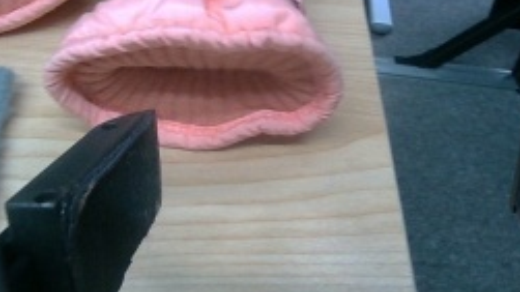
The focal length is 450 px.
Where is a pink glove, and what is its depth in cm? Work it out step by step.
Position in the image: (195, 48)
Opposite edges: (51, 56), (300, 12)
Size in pixels = √((300 - 51)² + (56 - 12)²) = 253 px
True size ≈ 8.1 cm
Depth = focal length · true size / size in pixels = 450 · 8.1 / 253 = 14.4 cm
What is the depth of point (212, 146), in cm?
16.7
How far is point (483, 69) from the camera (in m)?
1.286
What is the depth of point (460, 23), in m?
1.511
